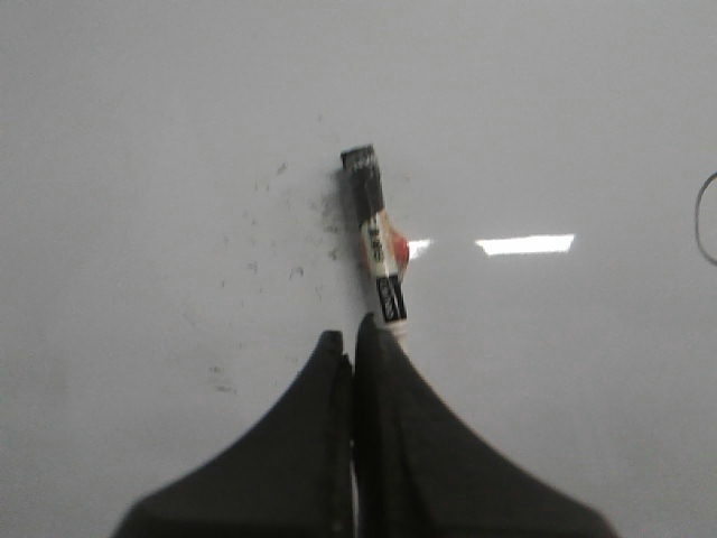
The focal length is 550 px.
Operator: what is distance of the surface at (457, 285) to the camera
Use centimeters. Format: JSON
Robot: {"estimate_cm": 34.9}
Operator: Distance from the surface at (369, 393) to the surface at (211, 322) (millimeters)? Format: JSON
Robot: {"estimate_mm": 259}
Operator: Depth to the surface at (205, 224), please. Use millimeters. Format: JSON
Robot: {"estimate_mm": 345}
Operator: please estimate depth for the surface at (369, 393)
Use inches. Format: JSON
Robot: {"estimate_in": 4.1}
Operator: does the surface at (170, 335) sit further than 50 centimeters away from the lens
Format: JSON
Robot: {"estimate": false}
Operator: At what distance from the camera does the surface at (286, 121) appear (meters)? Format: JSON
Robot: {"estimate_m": 0.349}
